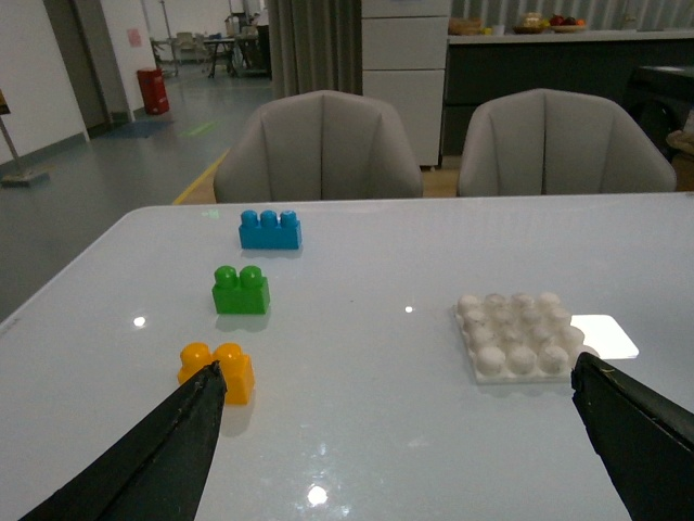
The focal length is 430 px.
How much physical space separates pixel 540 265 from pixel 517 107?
53.9cm

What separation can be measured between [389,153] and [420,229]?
0.289 m

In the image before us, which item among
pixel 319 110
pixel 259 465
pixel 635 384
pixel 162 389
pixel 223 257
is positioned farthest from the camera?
pixel 319 110

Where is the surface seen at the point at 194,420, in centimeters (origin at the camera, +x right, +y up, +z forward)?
(-3.0, -3.0, 8.4)

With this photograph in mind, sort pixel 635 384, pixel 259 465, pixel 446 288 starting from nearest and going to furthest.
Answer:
pixel 635 384, pixel 259 465, pixel 446 288

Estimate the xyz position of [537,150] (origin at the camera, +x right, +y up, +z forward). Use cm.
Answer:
(45.5, 27.7, 102.8)

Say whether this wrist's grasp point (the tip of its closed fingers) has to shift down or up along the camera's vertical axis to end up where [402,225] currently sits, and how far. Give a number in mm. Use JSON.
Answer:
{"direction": "up", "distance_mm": 97}

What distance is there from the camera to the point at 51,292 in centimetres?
62.6

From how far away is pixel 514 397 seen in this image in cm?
42.7

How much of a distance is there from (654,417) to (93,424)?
47.2 cm

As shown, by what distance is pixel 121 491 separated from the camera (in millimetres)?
64

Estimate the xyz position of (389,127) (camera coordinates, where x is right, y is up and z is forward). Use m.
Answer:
(0.100, 0.322, 1.005)

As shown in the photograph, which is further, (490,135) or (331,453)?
(490,135)

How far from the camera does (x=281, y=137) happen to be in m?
1.030

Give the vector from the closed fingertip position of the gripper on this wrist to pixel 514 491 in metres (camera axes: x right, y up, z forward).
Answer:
(0.126, -0.159, 0.244)

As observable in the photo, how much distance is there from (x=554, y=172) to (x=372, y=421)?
0.866m

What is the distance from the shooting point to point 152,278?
0.652m

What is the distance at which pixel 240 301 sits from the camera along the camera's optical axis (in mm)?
548

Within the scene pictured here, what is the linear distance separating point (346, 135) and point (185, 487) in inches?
39.45

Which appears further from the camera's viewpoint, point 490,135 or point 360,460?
point 490,135

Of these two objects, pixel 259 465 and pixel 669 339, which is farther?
pixel 669 339

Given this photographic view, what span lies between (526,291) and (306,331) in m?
0.305

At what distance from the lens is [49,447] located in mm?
396

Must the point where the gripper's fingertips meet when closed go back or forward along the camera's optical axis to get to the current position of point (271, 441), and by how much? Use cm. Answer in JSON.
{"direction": "forward", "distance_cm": 29.1}

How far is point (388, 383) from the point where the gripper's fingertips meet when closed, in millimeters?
366

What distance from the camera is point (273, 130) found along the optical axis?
3.373 ft

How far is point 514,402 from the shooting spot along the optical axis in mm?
422
